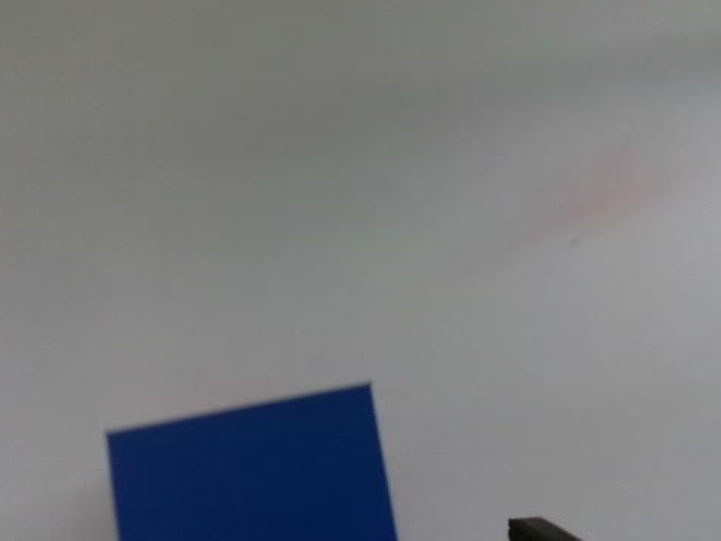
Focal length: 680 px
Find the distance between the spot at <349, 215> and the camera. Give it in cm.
roughly 26.6cm
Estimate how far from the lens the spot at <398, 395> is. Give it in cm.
roughly 25.8cm
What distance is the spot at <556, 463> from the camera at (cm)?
roughly 25.6cm
